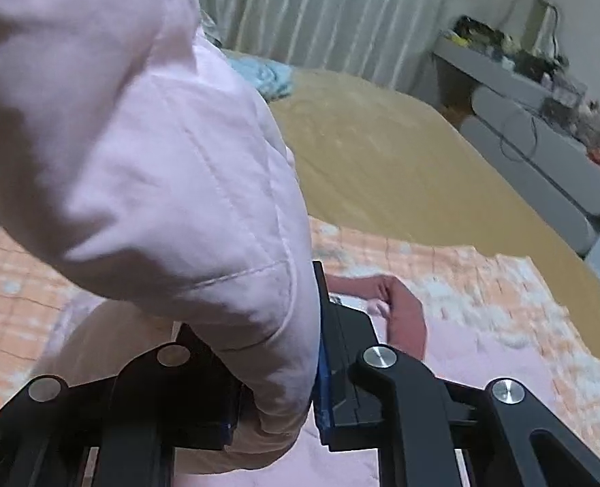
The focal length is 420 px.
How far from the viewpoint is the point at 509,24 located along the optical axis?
2409mm

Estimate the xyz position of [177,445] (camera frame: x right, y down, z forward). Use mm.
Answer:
(-22, 39, 71)

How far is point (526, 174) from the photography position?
1.765m

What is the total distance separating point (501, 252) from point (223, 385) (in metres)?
0.826

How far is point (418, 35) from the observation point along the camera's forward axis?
99.31 inches

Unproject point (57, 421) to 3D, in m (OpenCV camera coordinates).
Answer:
(-0.043, 0.034, 0.062)

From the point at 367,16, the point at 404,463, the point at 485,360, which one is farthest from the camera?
the point at 367,16

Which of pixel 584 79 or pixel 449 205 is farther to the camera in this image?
pixel 584 79

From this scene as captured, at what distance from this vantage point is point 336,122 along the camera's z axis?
3.683ft

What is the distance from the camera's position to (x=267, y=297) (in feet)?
0.212

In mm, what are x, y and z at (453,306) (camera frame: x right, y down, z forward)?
(234, 101, 608)

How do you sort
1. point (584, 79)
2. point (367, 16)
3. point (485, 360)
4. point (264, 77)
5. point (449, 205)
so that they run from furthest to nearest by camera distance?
point (367, 16) → point (584, 79) → point (264, 77) → point (449, 205) → point (485, 360)

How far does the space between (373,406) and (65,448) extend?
0.057m

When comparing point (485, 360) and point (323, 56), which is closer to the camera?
point (485, 360)

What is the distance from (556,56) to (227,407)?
2.672 meters

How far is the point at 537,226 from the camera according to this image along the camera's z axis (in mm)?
952

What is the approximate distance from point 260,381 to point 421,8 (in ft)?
9.600

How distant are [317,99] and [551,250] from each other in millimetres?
819

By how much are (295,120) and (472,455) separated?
1.040 meters

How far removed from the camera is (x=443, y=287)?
0.631 metres

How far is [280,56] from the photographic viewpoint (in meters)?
2.508

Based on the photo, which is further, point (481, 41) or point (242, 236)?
point (481, 41)

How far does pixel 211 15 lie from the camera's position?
2.249 meters
